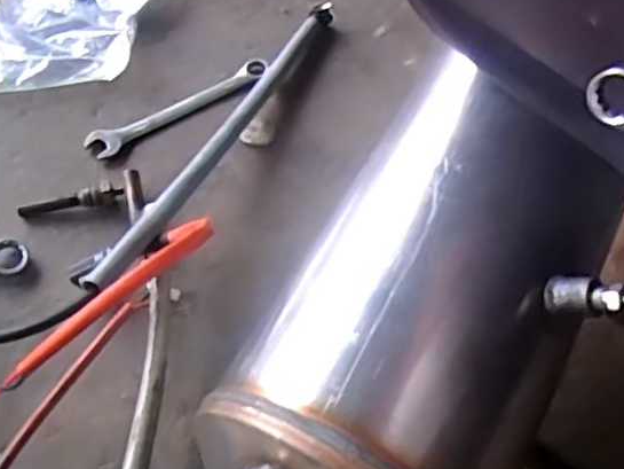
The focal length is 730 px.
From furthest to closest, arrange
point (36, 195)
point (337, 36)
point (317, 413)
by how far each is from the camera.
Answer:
point (337, 36), point (36, 195), point (317, 413)

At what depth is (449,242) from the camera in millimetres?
387

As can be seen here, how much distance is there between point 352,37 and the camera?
0.730 m

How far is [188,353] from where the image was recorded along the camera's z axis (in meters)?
0.542

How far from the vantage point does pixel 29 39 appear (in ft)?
2.222

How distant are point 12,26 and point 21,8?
3.0 centimetres

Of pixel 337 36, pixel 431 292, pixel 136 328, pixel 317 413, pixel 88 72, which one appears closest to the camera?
pixel 317 413

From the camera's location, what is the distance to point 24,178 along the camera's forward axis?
599 millimetres

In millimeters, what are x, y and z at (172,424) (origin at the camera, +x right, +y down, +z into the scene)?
(-99, 134, 516)

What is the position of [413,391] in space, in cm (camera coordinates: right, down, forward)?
(4.5, 7.3, 36.8)

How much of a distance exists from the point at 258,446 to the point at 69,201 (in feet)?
1.048

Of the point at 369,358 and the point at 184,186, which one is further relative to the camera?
the point at 184,186

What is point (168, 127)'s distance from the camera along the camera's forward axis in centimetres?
64.0

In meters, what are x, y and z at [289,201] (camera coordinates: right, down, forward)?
(-0.020, -0.028, 0.607)

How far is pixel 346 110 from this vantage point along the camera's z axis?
26.62 inches

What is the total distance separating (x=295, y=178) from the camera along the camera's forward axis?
0.623m

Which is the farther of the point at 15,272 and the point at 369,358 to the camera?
the point at 15,272

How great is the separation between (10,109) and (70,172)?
0.094 meters

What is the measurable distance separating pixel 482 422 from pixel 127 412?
25.0 cm

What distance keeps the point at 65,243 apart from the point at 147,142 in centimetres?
12.0

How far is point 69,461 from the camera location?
19.39 inches

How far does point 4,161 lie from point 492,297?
0.425 metres

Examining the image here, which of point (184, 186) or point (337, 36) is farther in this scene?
point (337, 36)
